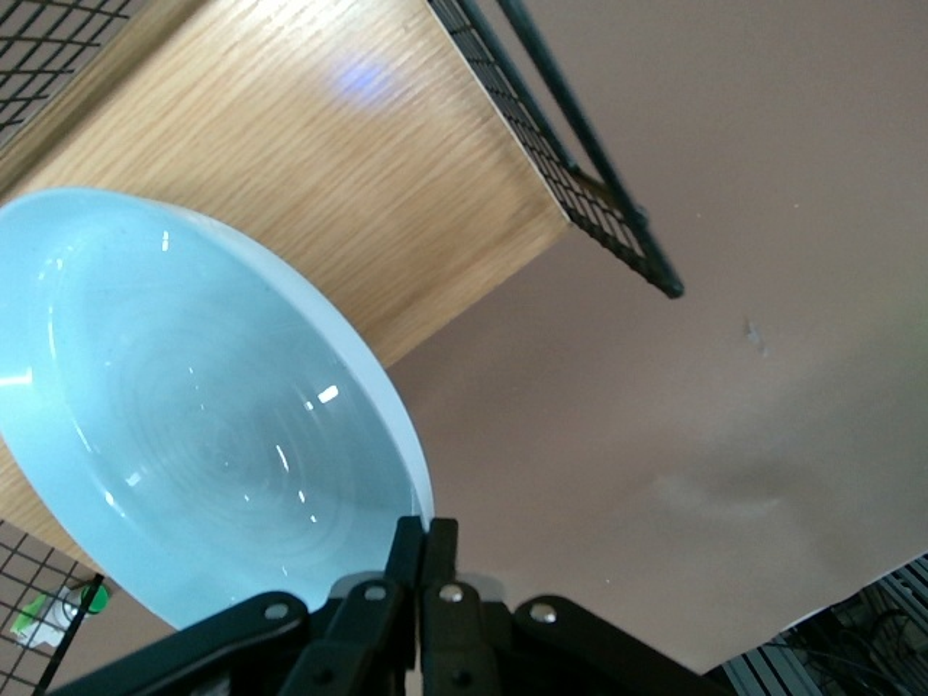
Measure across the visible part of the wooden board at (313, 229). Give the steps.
True size: about 14.0 cm
Opposite edges: (169, 38), (405, 352)
Size in pixels = sqrt((405 - 169)^2 + (352 - 38)^2) = 393 px
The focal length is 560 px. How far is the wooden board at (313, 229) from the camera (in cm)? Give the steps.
Distance from the camera = focal length * true size / size in pixels = 560 * 14.0 / 393 = 19.9 cm
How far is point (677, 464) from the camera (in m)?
0.52
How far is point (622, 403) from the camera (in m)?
0.47
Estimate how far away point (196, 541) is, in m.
0.21
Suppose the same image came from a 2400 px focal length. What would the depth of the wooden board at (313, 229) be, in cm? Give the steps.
Distance from the camera = focal length * true size / size in pixels = 2400 * 14.0 / 393 = 85.5 cm
